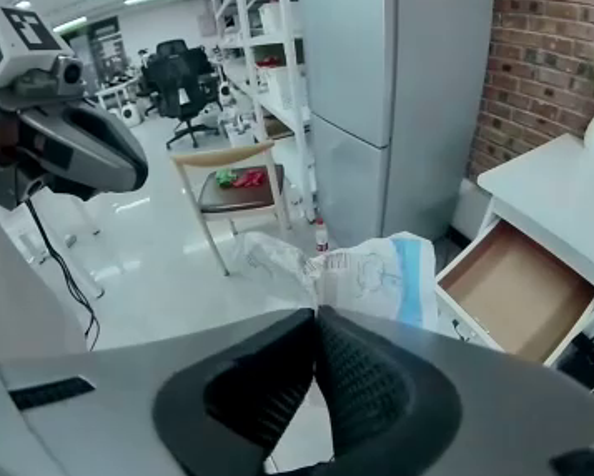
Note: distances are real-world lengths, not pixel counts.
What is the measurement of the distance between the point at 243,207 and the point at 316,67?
68.9 centimetres

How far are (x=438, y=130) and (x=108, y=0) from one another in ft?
22.248

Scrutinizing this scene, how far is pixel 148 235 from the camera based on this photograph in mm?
1760

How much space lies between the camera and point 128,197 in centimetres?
218.3

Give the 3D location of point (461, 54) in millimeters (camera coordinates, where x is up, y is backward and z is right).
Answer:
(640, -645, 604)

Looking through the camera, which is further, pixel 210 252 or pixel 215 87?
pixel 215 87

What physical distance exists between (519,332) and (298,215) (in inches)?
55.59

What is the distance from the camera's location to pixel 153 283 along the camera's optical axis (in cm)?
143.8

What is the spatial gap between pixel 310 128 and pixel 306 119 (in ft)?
0.187

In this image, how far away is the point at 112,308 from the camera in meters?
1.322

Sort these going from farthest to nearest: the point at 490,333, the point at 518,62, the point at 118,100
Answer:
the point at 118,100, the point at 518,62, the point at 490,333

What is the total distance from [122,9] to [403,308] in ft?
22.952

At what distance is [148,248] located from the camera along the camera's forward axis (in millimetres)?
1655

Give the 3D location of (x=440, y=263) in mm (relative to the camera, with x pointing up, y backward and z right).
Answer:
(-173, -1332, 803)

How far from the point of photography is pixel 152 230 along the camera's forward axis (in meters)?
1.792

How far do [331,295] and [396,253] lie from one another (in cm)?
4.2

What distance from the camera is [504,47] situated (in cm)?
65.8

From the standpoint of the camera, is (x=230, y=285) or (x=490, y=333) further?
(x=230, y=285)

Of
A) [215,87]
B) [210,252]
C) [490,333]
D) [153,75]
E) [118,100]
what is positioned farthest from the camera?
[118,100]

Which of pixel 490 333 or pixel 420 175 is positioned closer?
pixel 490 333

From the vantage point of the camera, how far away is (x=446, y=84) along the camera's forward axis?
27.74 inches

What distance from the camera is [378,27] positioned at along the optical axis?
511mm

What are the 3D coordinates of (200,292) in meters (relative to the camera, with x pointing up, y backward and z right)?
(-0.307, -1.376, -0.526)
